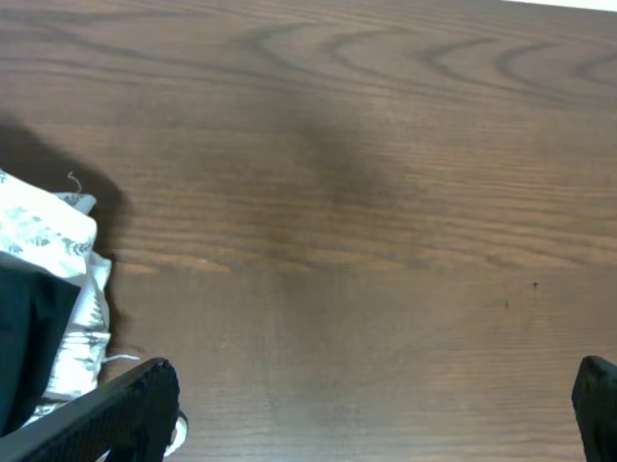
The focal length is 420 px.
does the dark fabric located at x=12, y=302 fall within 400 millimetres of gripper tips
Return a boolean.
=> True
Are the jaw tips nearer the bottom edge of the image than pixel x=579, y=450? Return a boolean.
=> False
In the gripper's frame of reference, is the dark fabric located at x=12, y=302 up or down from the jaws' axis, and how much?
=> Down: 76 millimetres
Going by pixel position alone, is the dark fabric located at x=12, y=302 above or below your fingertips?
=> Above
